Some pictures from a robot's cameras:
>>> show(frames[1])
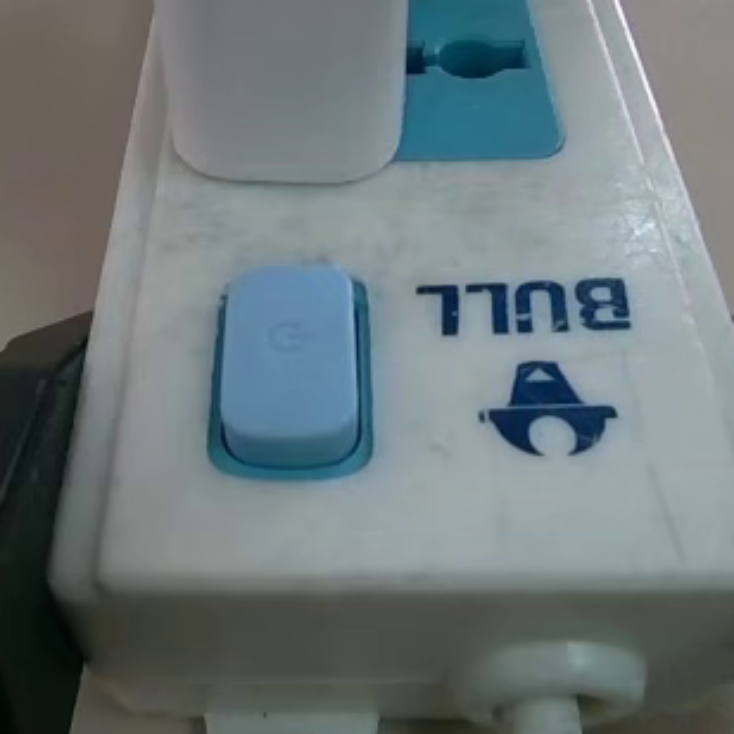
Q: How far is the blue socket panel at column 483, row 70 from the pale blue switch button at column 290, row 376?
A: 51 mm
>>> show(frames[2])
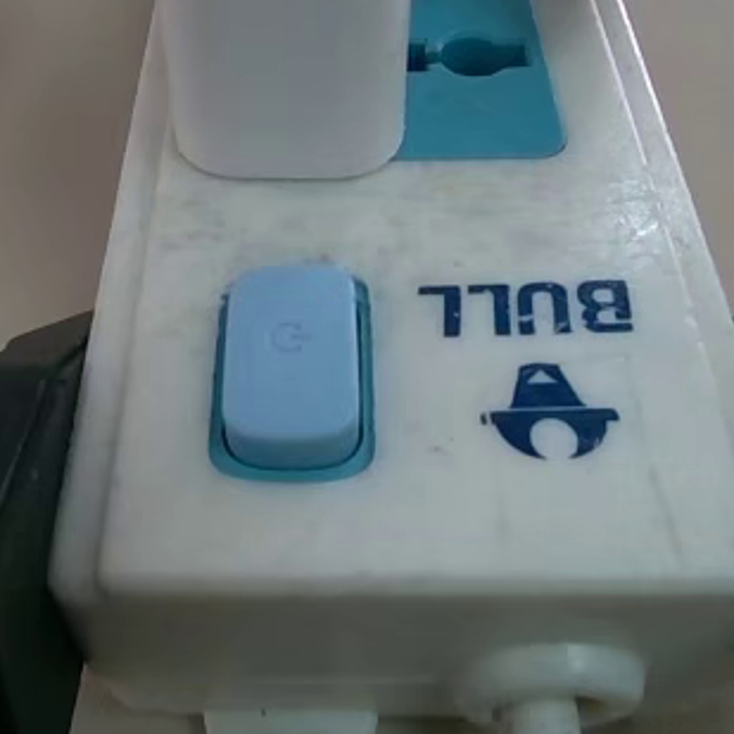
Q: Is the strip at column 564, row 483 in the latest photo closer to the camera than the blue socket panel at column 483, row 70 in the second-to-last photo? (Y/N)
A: Y
